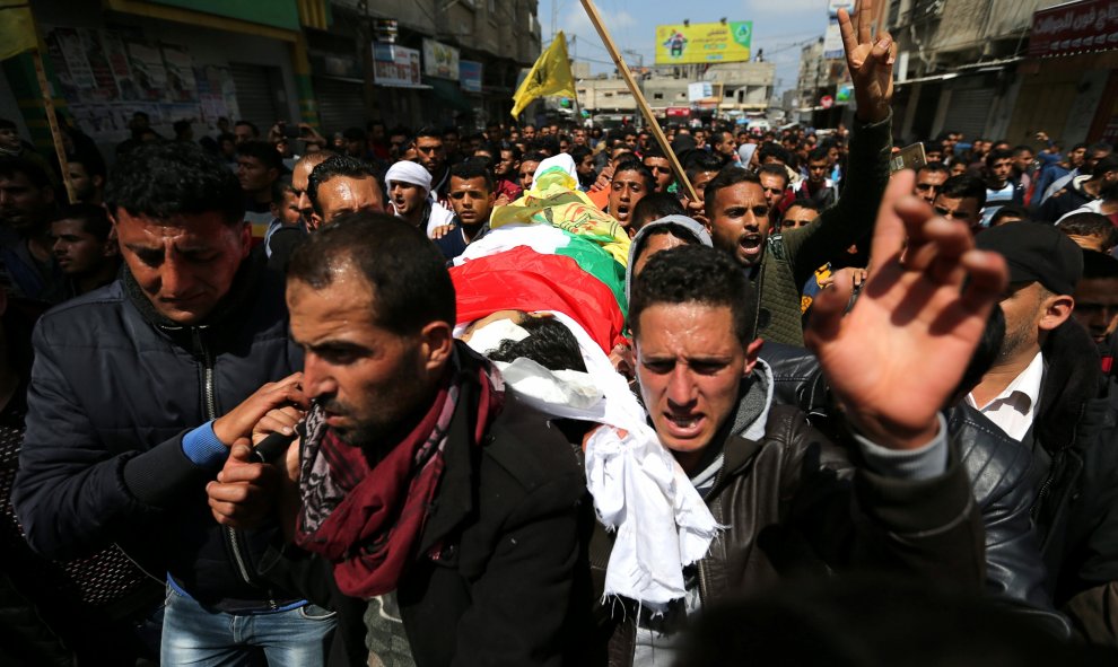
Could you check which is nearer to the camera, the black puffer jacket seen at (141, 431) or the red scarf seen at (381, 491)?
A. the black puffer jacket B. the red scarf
B.
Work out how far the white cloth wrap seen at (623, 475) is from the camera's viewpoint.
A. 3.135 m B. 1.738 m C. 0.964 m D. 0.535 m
C.
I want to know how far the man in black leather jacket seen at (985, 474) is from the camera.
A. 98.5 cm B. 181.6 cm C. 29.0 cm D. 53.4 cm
A.
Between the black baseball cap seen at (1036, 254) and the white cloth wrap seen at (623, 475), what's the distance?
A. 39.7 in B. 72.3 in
A.
